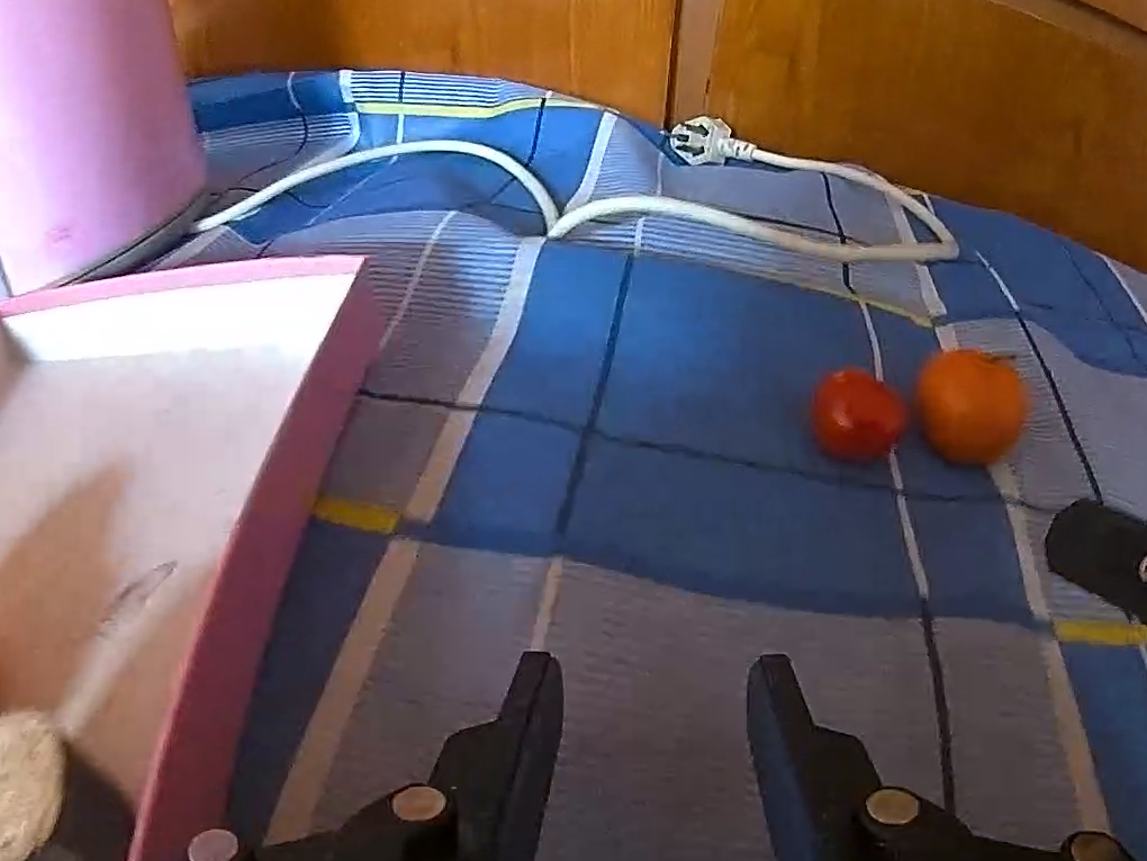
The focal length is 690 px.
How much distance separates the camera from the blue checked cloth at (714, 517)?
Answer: The depth is 18.4 cm.
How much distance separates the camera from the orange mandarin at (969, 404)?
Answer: The depth is 20.0 cm.
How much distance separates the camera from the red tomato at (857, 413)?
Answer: The depth is 19.8 cm.
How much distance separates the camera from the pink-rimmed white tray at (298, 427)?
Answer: The depth is 14.8 cm.
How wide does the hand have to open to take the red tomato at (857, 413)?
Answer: It's about 3.1 cm across.
